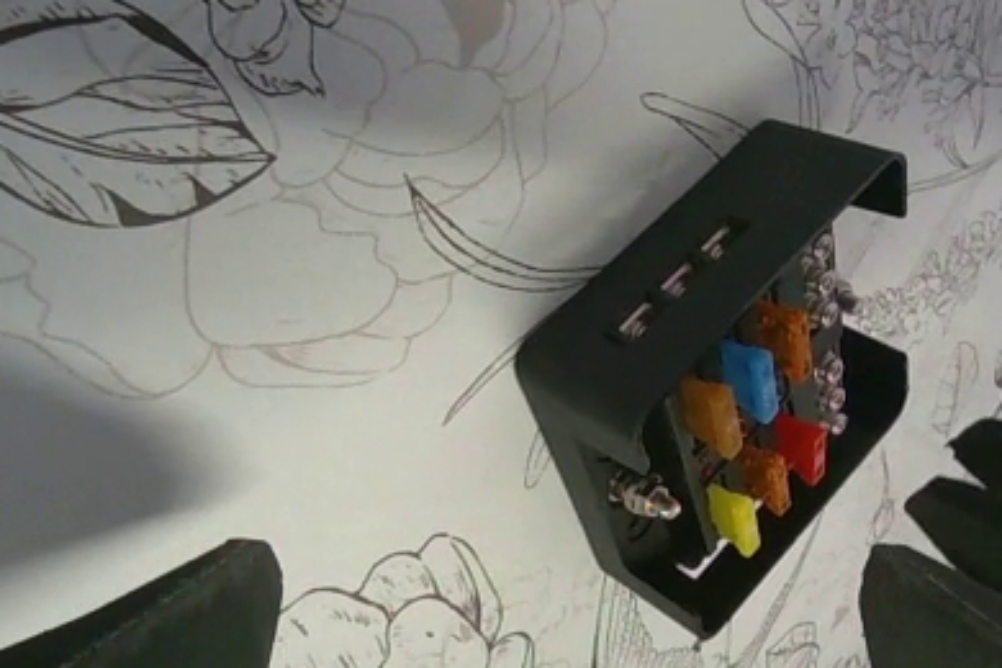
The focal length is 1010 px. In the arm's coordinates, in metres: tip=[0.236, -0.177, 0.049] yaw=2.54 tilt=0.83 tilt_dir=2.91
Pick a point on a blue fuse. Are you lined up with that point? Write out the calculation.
Blue fuse: pixel (746, 366)
Going straight down, the gripper lands at: (355, 438)
Offset right in the image ≈ 0.071 m
Offset up in the image ≈ -0.003 m
Image right, in the arm's axes = (cos(yaw), sin(yaw)) = (cos(2.54), sin(2.54)) = (-0.824, 0.566)
Image up, in the arm's axes = (-sin(yaw), cos(yaw)) = (-0.566, -0.824)
Move = offset right * image right + offset up * image up = 0.071 * (-0.824, 0.566) + (-0.003) * (-0.566, -0.824) = (-0.057, 0.043) m
New position = tip + move = (0.236, -0.177) + (-0.057, 0.043) = (0.179, -0.134) m
Length of the move = sqrt((-0.057)^2 + 0.043^2) = 0.071 m
Lined up (within 0.02 m)? 0.071 >= 0.02, so no
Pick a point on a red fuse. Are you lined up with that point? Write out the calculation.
Red fuse: pixel (802, 443)
Going straight down, the gripper lands at: (355, 438)
Offset right in the image ≈ 0.098 m
Offset up in the image ≈ -0.035 m
Image right, in the arm's axes = (cos(yaw), sin(yaw)) = (cos(2.54), sin(2.54)) = (-0.824, 0.566)
Image up, in the arm's axes = (-sin(yaw), cos(yaw)) = (-0.566, -0.824)
Move = offset right * image right + offset up * image up = 0.098 * (-0.824, 0.566) + (-0.035) * (-0.566, -0.824) = (-0.061, 0.084) m
New position = tip + move = (0.236, -0.177) + (-0.061, 0.084) = (0.175, -0.093) m
Length of the move = sqrt((-0.061)^2 + 0.084^2) = 0.104 m
Lined up (within 0.02 m)? 0.104 >= 0.02, so no
